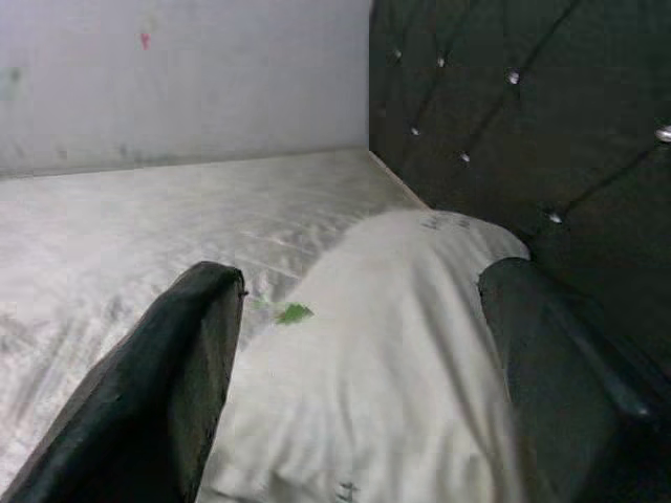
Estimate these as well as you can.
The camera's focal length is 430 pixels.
1. If you stretched a string from point [556, 115] straight to the pillow at [387, 346], how long would it be?
~42.0 centimeters
2. How far does the pillow at [387, 346] lie from the point of view of this shot?
~43.7 centimeters
3. What's the depth to point [80, 289]?
~79.3 centimeters
4. Which is at less depth: point [394, 181] or point [548, 74]?
point [548, 74]
5. Measure point [80, 289] to point [48, 329], straight line.
~10.9 centimeters
